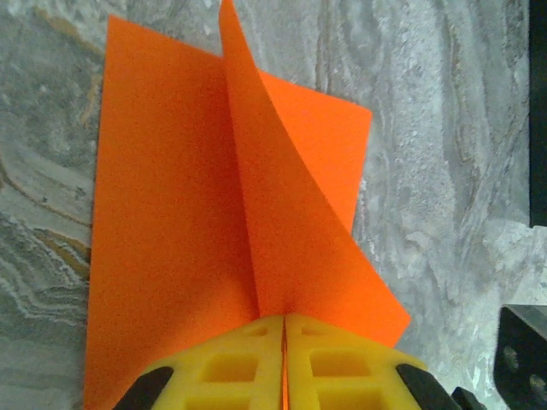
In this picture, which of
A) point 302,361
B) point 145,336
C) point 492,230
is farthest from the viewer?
point 492,230

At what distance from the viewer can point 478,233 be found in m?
0.27

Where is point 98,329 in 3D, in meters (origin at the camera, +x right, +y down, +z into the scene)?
(-0.043, 0.030, 0.081)

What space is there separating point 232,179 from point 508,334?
0.13 m

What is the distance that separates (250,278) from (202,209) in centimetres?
2.8

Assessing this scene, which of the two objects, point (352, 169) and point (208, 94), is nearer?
point (208, 94)

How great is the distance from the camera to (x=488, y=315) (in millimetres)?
334

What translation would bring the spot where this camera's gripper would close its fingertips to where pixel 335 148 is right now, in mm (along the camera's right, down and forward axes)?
(21, -57, 35)

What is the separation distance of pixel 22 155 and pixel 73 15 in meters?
0.03

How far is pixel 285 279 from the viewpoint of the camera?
0.10 meters

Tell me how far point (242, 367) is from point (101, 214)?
4.7 cm

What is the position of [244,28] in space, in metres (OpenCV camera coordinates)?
(-0.009, -0.051, 0.095)

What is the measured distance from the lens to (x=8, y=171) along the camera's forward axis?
65 millimetres

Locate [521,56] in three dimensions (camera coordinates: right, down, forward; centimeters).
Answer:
(19.7, -12.0, 26.7)

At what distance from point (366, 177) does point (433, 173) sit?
6.9 centimetres

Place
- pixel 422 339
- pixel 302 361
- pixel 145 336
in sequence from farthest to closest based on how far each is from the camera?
pixel 422 339
pixel 145 336
pixel 302 361

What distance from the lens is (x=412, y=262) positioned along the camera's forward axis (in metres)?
0.19

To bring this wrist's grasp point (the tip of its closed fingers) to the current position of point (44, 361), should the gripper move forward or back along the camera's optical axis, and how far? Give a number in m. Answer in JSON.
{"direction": "back", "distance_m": 0.018}

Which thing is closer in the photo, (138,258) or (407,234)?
(138,258)

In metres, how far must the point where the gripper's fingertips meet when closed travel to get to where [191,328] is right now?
0.03

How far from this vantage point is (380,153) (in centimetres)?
15.2

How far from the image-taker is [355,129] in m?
0.14

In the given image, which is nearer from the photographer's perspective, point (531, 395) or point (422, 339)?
point (531, 395)

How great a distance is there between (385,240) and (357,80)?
0.262 feet

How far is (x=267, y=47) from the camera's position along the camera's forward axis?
0.10m

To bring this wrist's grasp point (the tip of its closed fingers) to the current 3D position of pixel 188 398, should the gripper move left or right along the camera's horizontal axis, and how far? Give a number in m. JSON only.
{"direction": "left", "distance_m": 0.016}

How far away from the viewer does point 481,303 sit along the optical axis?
1.014 feet
